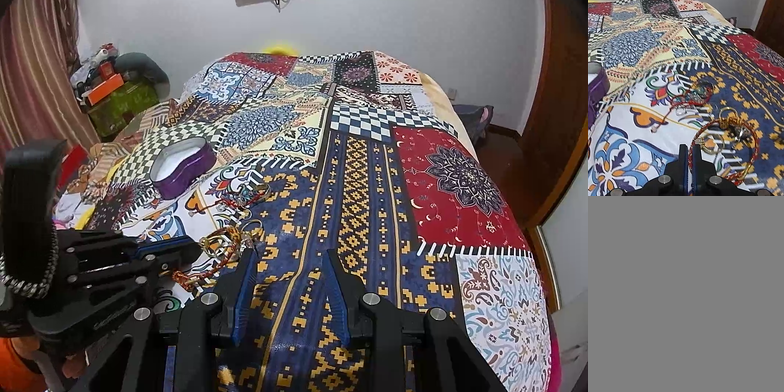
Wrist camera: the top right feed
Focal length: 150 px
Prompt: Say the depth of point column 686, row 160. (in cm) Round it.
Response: I'd say 10 centimeters.

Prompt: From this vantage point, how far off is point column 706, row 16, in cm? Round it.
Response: I'd say 58 centimeters.

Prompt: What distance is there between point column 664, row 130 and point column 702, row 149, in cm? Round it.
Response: It comes to 4 centimeters.

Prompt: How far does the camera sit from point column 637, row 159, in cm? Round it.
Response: That's 11 centimeters.

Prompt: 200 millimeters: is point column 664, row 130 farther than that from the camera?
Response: no

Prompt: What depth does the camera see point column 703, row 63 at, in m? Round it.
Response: About 0.21 meters.

